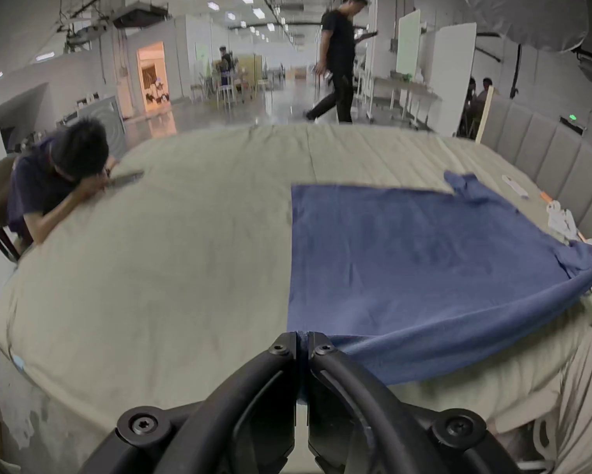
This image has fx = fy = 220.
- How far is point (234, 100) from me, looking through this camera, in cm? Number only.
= 434.7
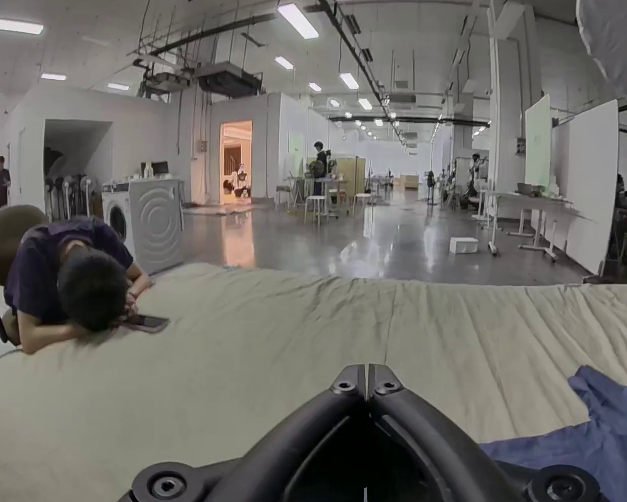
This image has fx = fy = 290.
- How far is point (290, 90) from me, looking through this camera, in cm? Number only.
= 738.8
